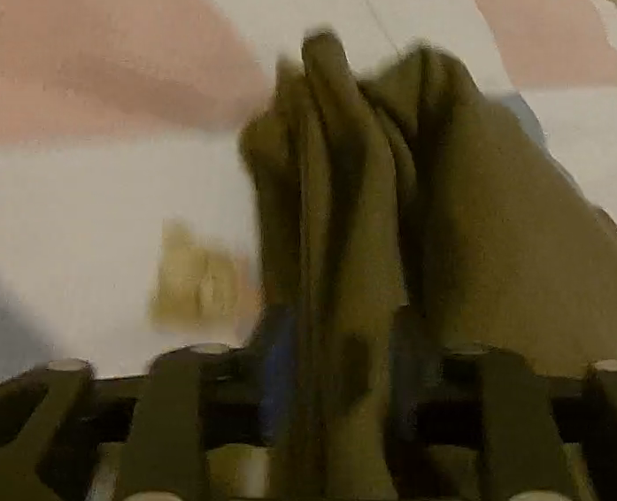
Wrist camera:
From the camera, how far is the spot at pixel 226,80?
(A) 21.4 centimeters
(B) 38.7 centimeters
(A) 21.4 centimeters

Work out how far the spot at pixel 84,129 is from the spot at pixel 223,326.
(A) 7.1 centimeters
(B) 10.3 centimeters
(A) 7.1 centimeters

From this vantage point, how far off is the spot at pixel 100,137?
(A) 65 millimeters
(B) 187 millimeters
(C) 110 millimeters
(B) 187 millimeters

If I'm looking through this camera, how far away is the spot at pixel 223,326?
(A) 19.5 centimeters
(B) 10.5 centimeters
(A) 19.5 centimeters

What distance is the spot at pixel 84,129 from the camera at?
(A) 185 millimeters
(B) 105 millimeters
(A) 185 millimeters

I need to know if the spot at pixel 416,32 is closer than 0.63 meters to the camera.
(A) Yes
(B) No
(A) Yes

